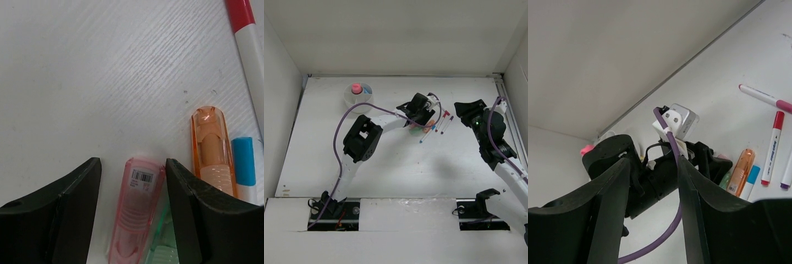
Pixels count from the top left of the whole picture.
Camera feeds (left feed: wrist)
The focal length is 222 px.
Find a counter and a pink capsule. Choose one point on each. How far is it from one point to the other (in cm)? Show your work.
Counter: at (44, 67), depth: about 15.3 cm
Pink capsule: at (135, 216), depth: about 15.0 cm
Offset in the image plane: about 12.1 cm
Depth offset = 15.3 - 15.0 = 0.3 cm
Distance = sqrt(offset in the image plane^2 + depth offset^2) = sqrt(12.1^2 + 0.3^2) = 12.1 cm
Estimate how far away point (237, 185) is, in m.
0.144
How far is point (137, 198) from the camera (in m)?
0.150
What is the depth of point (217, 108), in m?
0.139
